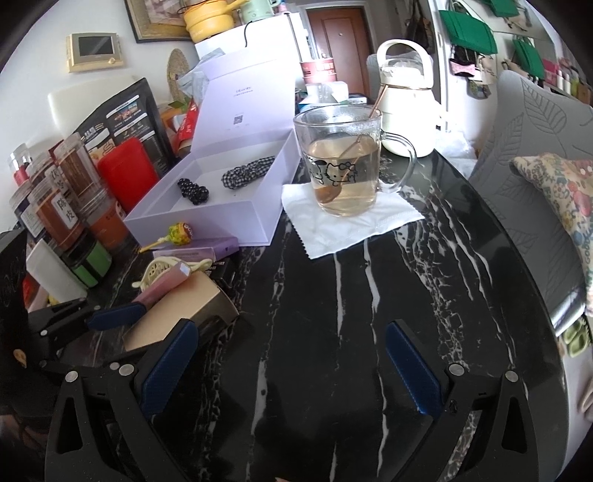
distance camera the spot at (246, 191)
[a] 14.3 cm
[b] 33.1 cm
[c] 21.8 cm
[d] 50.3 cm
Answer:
b
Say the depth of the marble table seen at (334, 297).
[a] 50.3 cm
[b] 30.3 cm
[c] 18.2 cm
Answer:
c
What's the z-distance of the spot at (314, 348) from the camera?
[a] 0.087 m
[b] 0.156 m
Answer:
b
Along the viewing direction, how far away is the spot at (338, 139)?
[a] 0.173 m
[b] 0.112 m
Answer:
a
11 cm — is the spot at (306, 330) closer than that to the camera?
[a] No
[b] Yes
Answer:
a
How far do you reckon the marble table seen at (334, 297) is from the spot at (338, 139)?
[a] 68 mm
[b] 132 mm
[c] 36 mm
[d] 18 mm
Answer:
b
